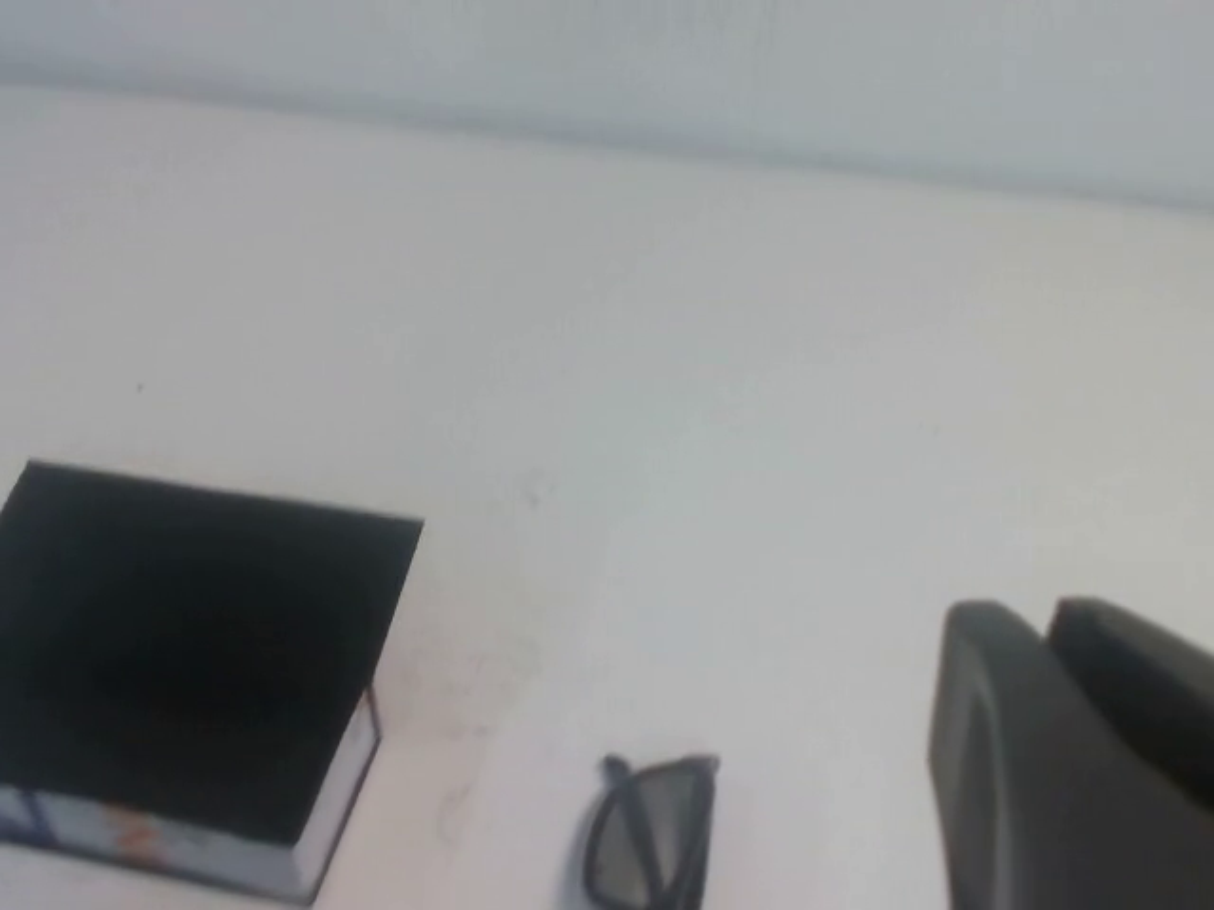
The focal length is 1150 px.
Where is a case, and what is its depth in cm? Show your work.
Position in the image: (190, 643)
Edges: (157, 870), (215, 489)
Size in the image = sqrt((215 - 157)^2 + (870 - 489)^2) = 385 px
Physical size ≈ 14.9 cm
Depth = focal length * physical size / size in the image = 1150 * 14.9 / 385 = 44.5 cm
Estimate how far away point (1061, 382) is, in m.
0.613
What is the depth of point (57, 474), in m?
0.489
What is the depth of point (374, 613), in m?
0.437
